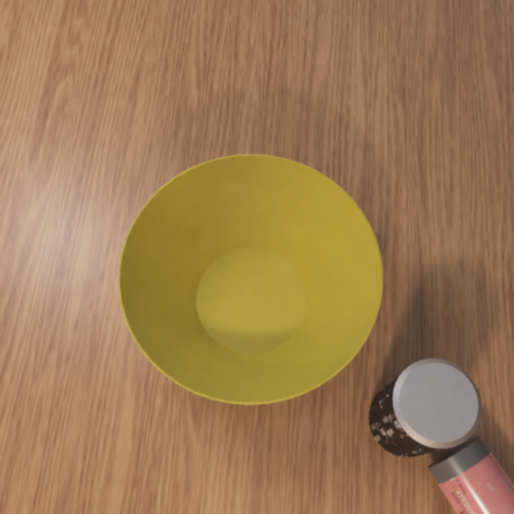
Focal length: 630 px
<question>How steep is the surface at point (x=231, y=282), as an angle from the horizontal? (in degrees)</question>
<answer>0°</answer>
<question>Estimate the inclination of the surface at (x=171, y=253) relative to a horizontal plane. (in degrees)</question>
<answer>55°</answer>
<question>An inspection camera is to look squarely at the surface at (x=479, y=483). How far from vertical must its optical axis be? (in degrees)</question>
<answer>8°</answer>
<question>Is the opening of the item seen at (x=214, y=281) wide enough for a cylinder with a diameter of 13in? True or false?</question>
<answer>False</answer>
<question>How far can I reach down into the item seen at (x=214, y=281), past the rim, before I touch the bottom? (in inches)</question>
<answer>3in</answer>
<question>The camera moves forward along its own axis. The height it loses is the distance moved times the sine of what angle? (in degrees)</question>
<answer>69°</answer>
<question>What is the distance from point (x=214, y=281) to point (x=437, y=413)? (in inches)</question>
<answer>10in</answer>
